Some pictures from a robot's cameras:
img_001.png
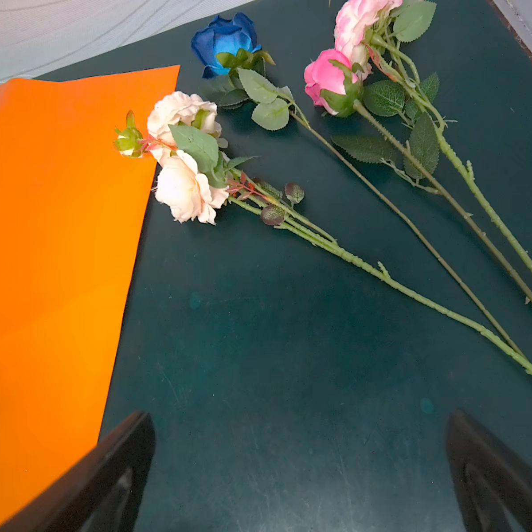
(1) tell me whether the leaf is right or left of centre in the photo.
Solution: Right
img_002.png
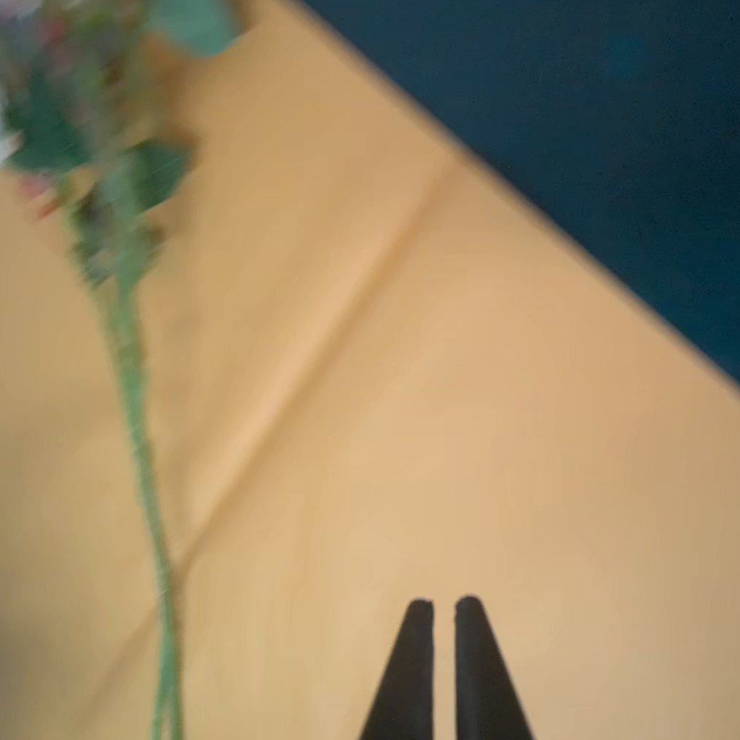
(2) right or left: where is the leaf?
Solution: Left
